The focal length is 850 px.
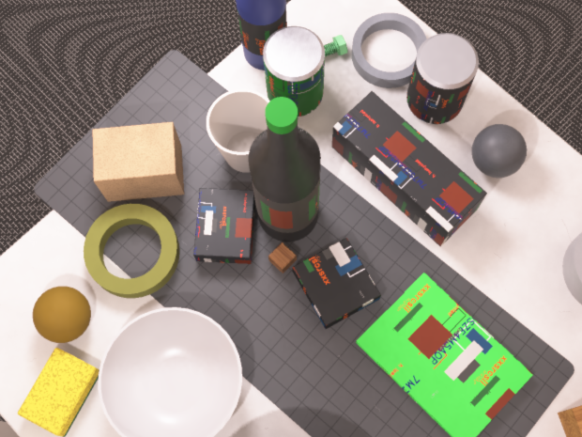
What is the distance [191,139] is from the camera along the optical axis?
1100 millimetres

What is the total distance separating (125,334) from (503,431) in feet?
1.478

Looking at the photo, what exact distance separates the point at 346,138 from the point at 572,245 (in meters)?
0.299

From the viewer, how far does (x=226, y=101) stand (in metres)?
1.026

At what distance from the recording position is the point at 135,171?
1007mm

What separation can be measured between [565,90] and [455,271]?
116.8 cm

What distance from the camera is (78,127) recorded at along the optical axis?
2.043 meters

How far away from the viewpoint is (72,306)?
38.43 inches

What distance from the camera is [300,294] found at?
3.399ft

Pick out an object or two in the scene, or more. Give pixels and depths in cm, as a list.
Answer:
- ball (61,314): 96.9 cm
- box (138,162): 101.0 cm

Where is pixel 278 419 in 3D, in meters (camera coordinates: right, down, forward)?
(-0.015, 0.234, 0.993)

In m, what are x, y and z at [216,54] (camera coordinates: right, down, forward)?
(-0.184, -0.402, 2.095)

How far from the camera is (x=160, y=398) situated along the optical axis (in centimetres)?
99.7

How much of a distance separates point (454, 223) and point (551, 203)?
0.157 metres

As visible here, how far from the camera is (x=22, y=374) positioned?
101.4 cm
